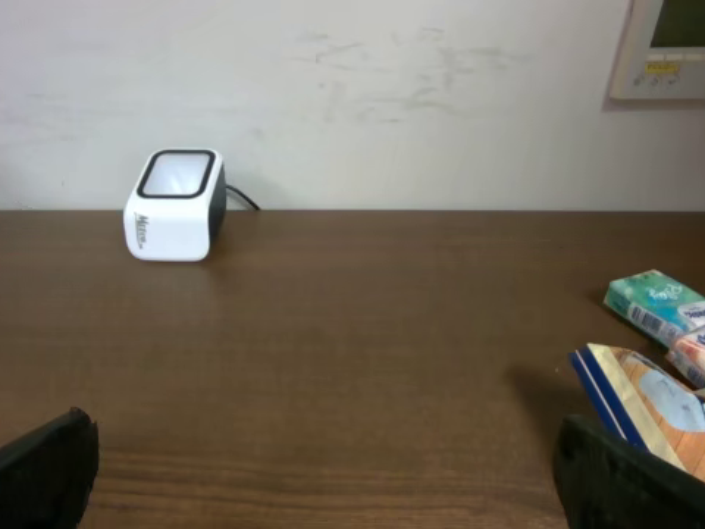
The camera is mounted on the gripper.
The 3D distance between the cream plastic control panel @ (692, 43) and the white painted wall @ (370, 88) comes to 35.6 cm.
The distance of point (597, 378) from point (59, 254) is about 52.4 cm.
The depth of the cream plastic control panel @ (692, 43) is 54.4 cm.
Looking at point (597, 378) and point (481, 138), what sits nearer the lens is point (597, 378).
The camera sees the white painted wall @ (370, 88) at a depth of 56.3 cm.
